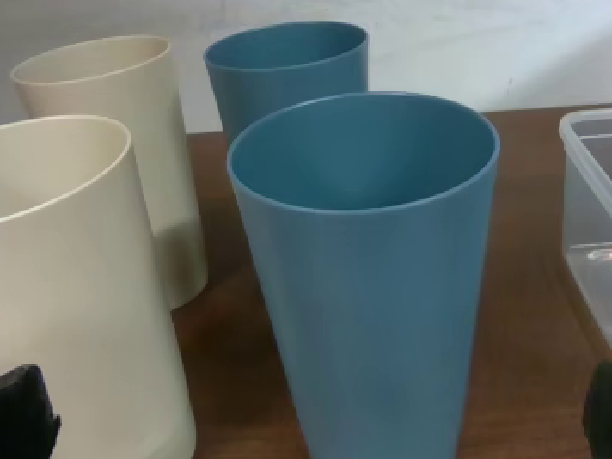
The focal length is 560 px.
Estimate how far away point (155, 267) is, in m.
0.23
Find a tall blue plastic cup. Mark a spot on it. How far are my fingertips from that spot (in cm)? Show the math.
Where the fingertips would meet: pixel (319, 393), depth ≈ 9.5 cm
Tall blue plastic cup: pixel (363, 167), depth ≈ 24.0 cm
Ahead = object depth − fingertip depth = 24.0 − 9.5 = 14.5 cm
Right of the fingertips ≈ 1.7 cm
Down from the fingertips ≈ -4.6 cm
Straight-line distance = √(ahead² + right² + down²) = √(14.5² + 1.7² + (-4.6)²) = 15.3 cm
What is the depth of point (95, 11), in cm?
58.3
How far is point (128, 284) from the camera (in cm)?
20.9
